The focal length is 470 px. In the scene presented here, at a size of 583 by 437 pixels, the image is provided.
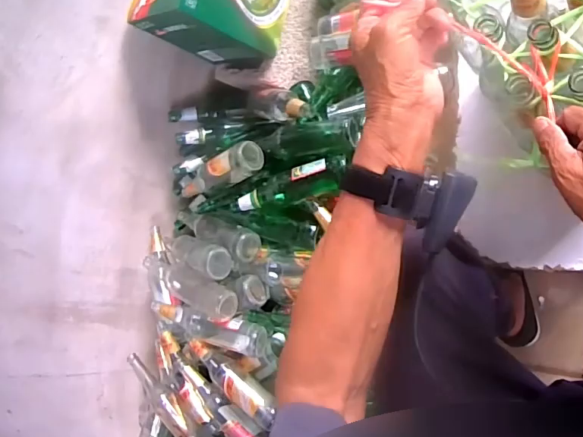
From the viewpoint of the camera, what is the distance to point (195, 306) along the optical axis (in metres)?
0.933

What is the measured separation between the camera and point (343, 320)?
34.5 centimetres

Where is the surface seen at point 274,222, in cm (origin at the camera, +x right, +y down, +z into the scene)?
(-3.8, 0.9, 102.3)

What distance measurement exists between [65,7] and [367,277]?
2.785 ft

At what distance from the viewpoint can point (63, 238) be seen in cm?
95.6

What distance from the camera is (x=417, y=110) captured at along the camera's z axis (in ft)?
1.096

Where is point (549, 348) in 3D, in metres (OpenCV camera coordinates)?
(0.448, 0.258, 0.745)

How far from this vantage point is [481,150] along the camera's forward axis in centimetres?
61.5

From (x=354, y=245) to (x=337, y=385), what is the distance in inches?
4.23

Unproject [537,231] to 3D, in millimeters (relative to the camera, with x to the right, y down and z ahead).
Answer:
(325, 24, 566)

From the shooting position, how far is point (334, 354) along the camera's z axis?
34.0cm

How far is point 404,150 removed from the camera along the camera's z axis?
34.0cm

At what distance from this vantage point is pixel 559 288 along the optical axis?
73.0 centimetres

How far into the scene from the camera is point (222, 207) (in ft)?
3.216
